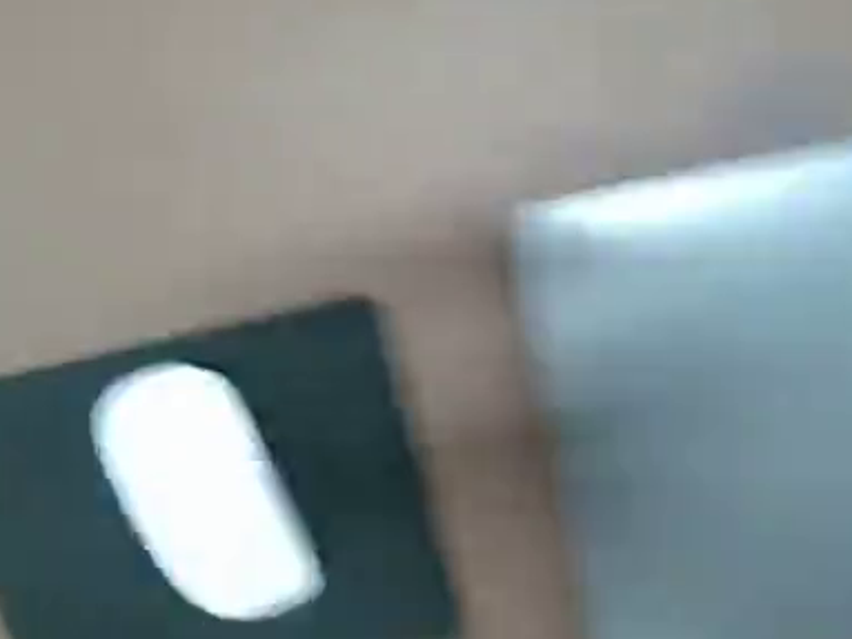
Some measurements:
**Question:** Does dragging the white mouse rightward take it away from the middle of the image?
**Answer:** no

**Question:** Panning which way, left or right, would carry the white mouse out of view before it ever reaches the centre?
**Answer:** right

